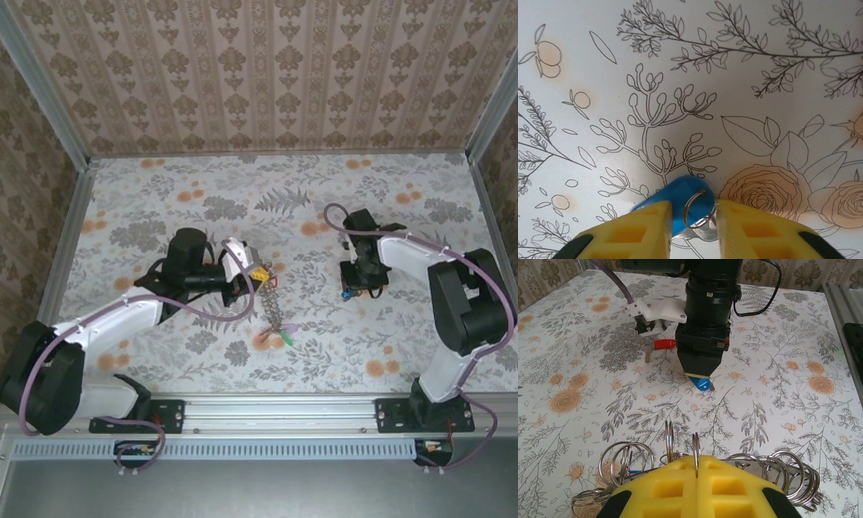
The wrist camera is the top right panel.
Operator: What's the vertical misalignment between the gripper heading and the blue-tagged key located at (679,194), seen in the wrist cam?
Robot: Up 6 millimetres
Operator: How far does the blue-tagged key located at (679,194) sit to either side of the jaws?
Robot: Left 7 millimetres
